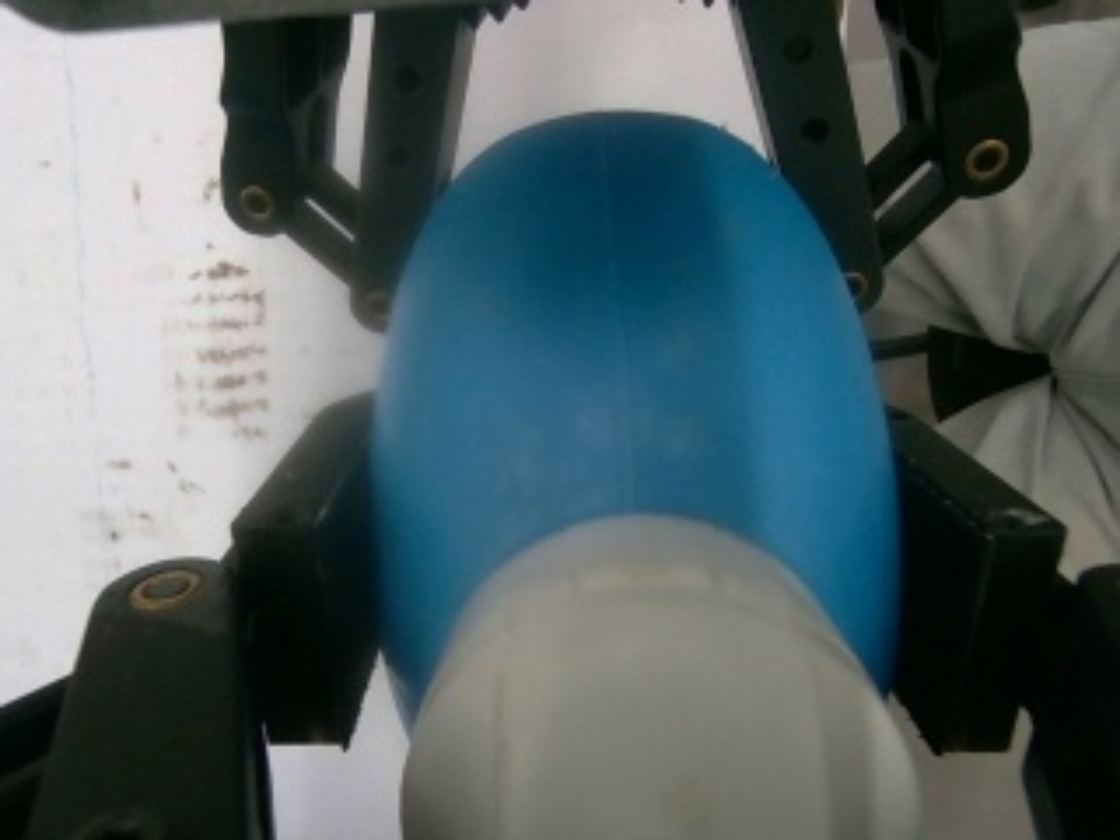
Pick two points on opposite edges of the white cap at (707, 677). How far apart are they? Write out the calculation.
True span ≈ 3.1 cm
Opposite edges: (435, 677), (866, 677)
Apparent span = 866 - 435 = 431 px
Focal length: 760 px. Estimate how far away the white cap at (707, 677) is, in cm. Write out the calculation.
Depth = focal length · true span / apparent span = 760 · 3.1 / 431 = 5.5 cm
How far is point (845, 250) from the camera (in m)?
0.104
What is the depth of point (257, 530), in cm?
7.0
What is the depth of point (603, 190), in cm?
6.7
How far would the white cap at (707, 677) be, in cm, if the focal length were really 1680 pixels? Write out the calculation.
Depth = focal length · true span / apparent span = 1680 · 3.1 / 431 = 12.1 cm
